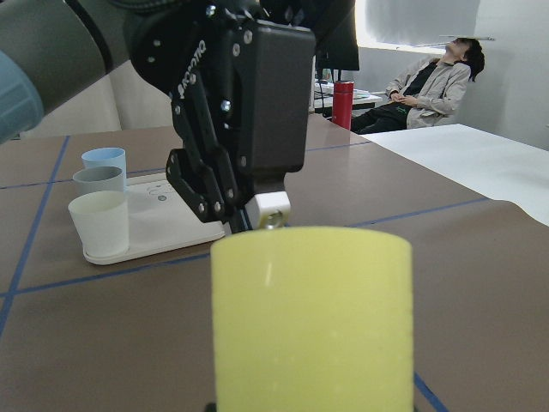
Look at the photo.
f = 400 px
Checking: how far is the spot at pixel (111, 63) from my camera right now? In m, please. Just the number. 0.261
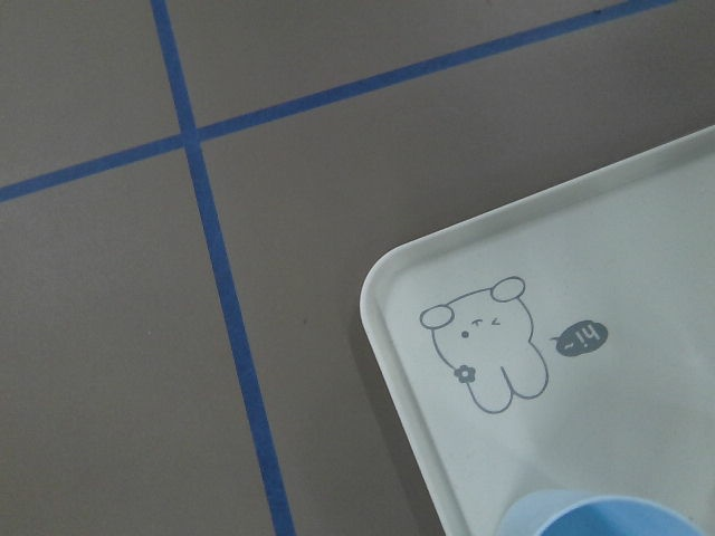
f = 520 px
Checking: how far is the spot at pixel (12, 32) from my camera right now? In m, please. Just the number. 0.348
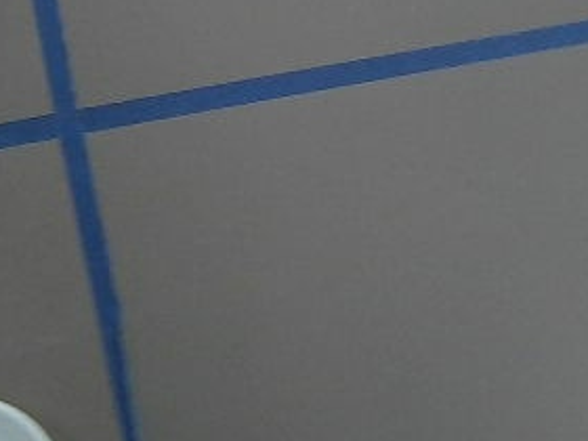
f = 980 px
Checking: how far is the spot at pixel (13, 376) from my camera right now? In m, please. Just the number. 0.374
